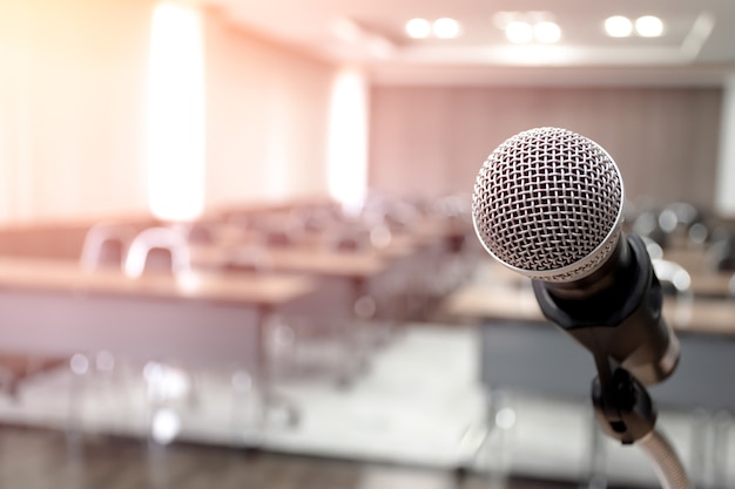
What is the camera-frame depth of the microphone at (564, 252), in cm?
67.7
